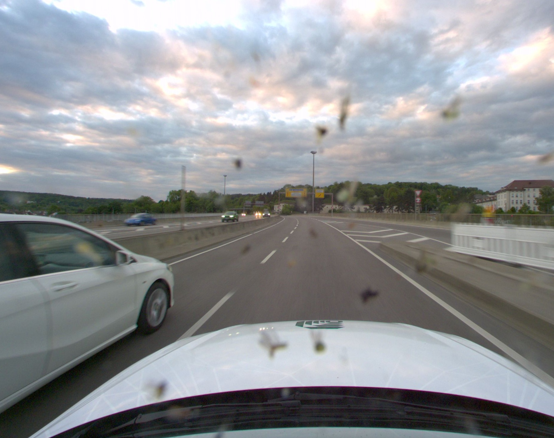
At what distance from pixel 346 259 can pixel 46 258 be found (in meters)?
7.69

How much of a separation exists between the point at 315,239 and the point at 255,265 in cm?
784

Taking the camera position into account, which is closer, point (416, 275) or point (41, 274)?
point (41, 274)

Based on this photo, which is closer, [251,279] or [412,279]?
[412,279]

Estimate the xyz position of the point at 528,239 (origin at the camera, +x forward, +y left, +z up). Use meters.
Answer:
(6.31, -6.13, -0.49)

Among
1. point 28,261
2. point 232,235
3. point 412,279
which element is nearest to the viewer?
point 28,261

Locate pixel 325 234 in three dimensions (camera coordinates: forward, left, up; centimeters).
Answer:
(1968, -339, -101)

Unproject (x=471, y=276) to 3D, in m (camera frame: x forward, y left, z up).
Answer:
(4.91, -3.58, -1.04)

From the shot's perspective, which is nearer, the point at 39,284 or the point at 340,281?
the point at 39,284

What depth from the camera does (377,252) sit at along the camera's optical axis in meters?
10.4

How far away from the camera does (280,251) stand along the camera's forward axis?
11.5 metres

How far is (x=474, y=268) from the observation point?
5621mm

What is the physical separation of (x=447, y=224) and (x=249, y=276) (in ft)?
71.9

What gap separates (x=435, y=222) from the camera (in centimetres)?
2504

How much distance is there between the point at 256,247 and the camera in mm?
13423

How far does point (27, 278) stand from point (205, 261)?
7213 mm

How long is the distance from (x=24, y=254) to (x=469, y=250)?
9742 mm

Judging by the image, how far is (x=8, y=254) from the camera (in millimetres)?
2402

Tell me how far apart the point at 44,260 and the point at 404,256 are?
25.8 feet

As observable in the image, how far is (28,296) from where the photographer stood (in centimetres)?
245

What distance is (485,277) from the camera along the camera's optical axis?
4.81 metres

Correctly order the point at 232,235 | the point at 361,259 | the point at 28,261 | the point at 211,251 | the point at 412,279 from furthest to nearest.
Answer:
the point at 232,235 > the point at 211,251 > the point at 361,259 > the point at 412,279 > the point at 28,261

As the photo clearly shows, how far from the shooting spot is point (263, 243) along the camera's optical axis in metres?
14.9
